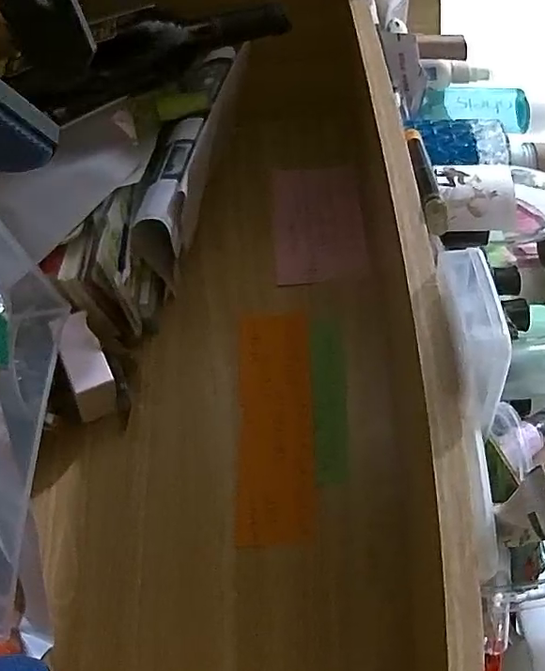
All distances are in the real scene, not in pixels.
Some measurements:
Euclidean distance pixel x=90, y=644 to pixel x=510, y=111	58.3 centimetres.
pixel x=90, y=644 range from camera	40.6 centimetres.
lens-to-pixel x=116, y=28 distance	39.7 centimetres.
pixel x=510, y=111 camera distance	46.3 centimetres.
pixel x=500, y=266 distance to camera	37.5 centimetres.
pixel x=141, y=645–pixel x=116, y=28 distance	48.8 centimetres.
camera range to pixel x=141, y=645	40.2 centimetres.
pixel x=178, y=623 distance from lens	40.7 centimetres.
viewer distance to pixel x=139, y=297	49.8 centimetres.
